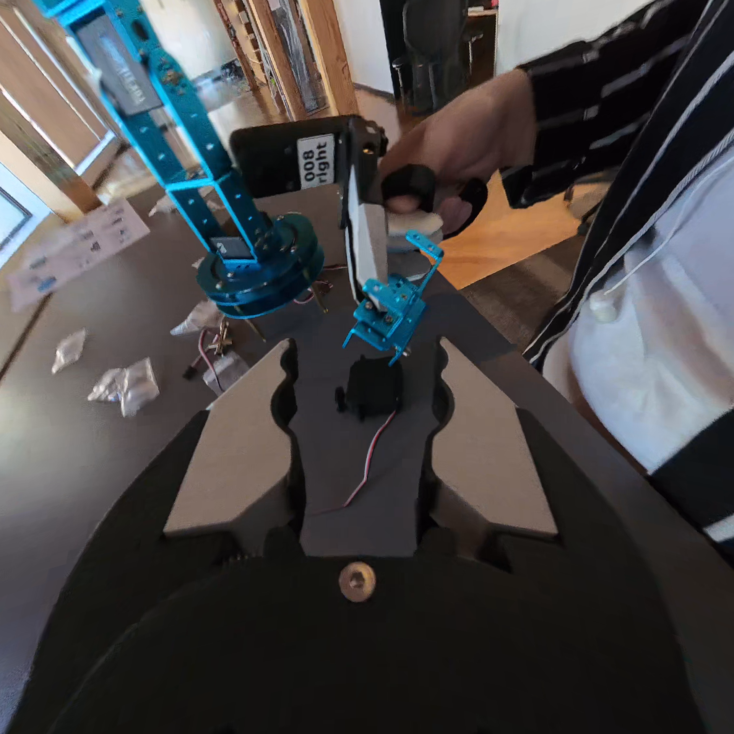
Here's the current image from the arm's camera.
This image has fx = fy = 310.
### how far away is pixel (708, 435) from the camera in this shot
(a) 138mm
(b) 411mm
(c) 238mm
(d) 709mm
(a) 138mm

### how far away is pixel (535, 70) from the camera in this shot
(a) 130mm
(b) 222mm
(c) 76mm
(b) 222mm

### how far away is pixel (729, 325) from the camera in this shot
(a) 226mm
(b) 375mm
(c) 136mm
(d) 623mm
(c) 136mm

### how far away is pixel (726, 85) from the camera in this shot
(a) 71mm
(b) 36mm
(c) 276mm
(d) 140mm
(d) 140mm

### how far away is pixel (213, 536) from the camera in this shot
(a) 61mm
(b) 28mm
(a) 61mm

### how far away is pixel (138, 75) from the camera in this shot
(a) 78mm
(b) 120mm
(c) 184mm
(c) 184mm

